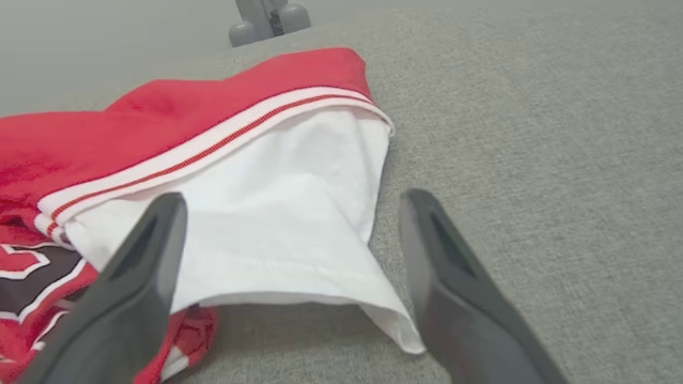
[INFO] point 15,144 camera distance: 20.8 centimetres
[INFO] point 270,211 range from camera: 19.2 centimetres
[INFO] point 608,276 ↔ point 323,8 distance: 60.6 centimetres
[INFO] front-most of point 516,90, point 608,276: point 608,276
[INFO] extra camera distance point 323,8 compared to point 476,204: 49.5 centimetres
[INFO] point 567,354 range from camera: 16.7 centimetres
